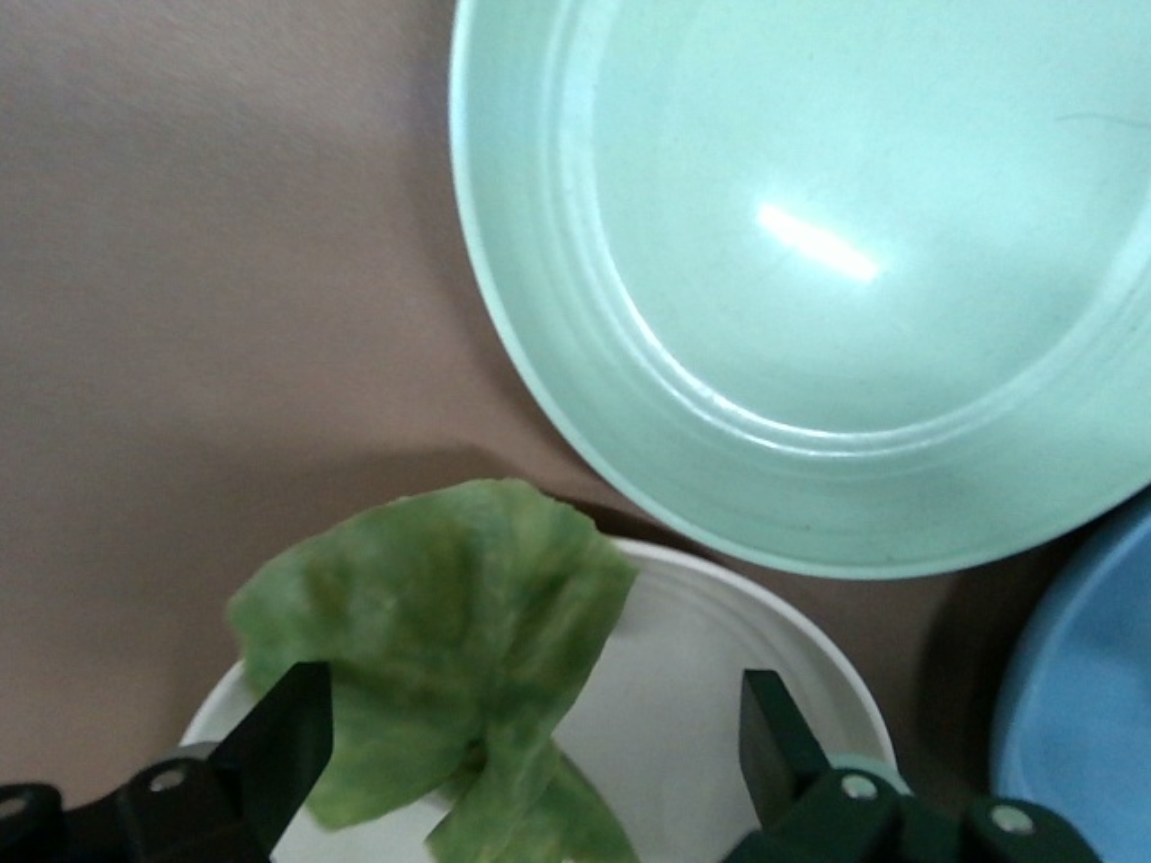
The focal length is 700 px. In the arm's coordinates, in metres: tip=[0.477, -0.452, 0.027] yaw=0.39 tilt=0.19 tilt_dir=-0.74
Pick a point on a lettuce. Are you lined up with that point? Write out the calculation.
Lettuce: at (441, 658)
Where the gripper would land: (537, 702)
Gap right in the picture ≈ -0.020 m
Gap up in the picture ≈ 0.019 m
Picture right, in the arm's axes = (cos(yaw), sin(yaw)) = (cos(0.39), sin(0.39)) = (0.925, 0.380)
Picture up, in the arm's axes = (-sin(yaw), cos(yaw)) = (-0.380, 0.925)
Move = gap right · picture right + gap up · picture up = -0.020 · (0.925, 0.380) + 0.019 · (-0.380, 0.925) = (-0.026, 0.010) m
Target = tip + move = (0.477, -0.452) + (-0.026, 0.010) = (0.451, -0.442) m
Length of the move = √((-0.026)² + 0.010²) = 0.028 m
Lined up (within 0.02 m)? 0.028 ≥ 0.02, so no
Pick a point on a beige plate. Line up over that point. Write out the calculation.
Beige plate: at (720, 658)
Where the gripper would land: (537, 702)
Gap right in the picture ≈ 0.051 m
Gap up in the picture ≈ -0.007 m, after correcting for the viewing angle (in raw pixels, the point is above the landing spot)
Picture right, in the arm's axes = (cos(yaw), sin(yaw)) = (cos(0.39), sin(0.39)) = (0.925, 0.380)
Picture up, in the arm's axes = (-sin(yaw), cos(yaw)) = (-0.380, 0.925)
Move = gap right · picture right + gap up · picture up = 0.051 · (0.925, 0.380) + (-0.007) · (-0.380, 0.925) = (0.050, 0.013) m
Target = tip + move = (0.477, -0.452) + (0.050, 0.013) = (0.527, -0.439) m
Length of the move = √(0.050² + 0.013²) = 0.052 m
Lined up before the move (within 0.02 m)? 0.052 ≥ 0.02, so no
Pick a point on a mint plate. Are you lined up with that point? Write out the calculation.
Mint plate: at (811, 270)
Where the gripper would land: (537, 702)
Gap right in the picture ≈ 0.069 m
Gap up in the picture ≈ 0.098 m
Picture right, in the arm's axes = (cos(yaw), sin(yaw)) = (cos(0.39), sin(0.39)) = (0.925, 0.380)
Picture up, in the arm's axes = (-sin(yaw), cos(yaw)) = (-0.380, 0.925)
Move = gap right · picture right + gap up · picture up = 0.069 · (0.925, 0.380) + 0.098 · (-0.380, 0.925) = (0.027, 0.117) m
Target = tip + move = (0.477, -0.452) + (0.027, 0.117) = (0.504, -0.335) m
Length of the move = √(0.027² + 0.117²) = 0.120 m
Lined up (within 0.02 m)? 0.120 ≥ 0.02, so no
